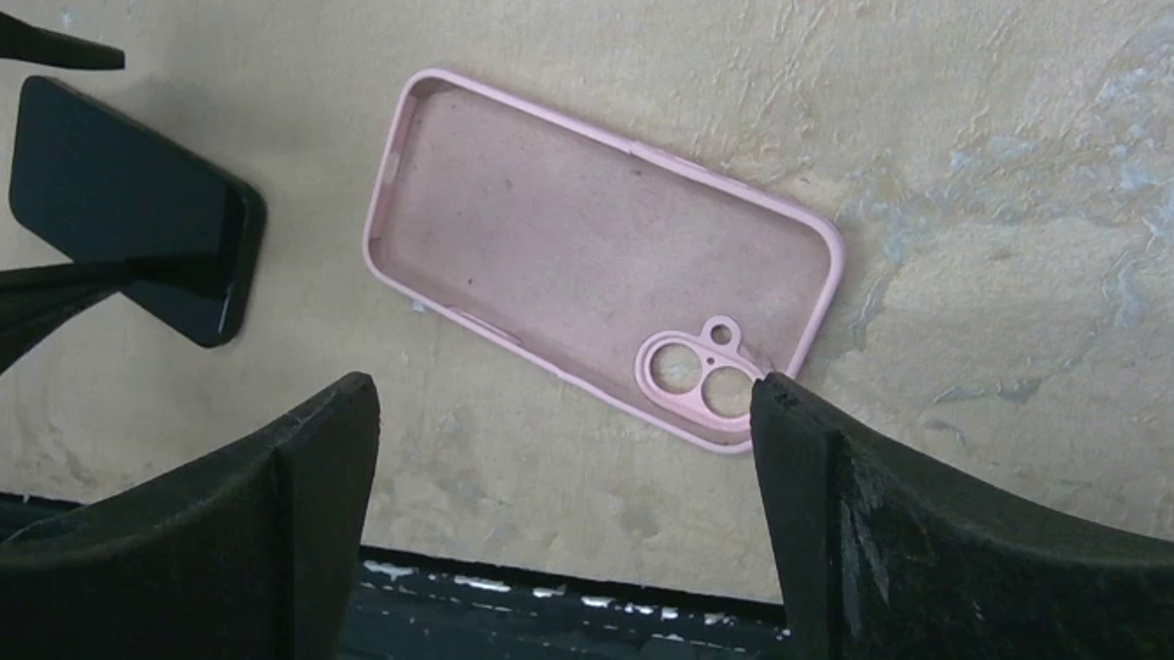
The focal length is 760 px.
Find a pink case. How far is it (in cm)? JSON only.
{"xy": [582, 245], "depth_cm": 24.3}
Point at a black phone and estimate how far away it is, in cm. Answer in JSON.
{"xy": [118, 195], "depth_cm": 31.7}
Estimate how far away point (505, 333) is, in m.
0.258
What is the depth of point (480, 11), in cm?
24.5
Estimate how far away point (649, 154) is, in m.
0.225
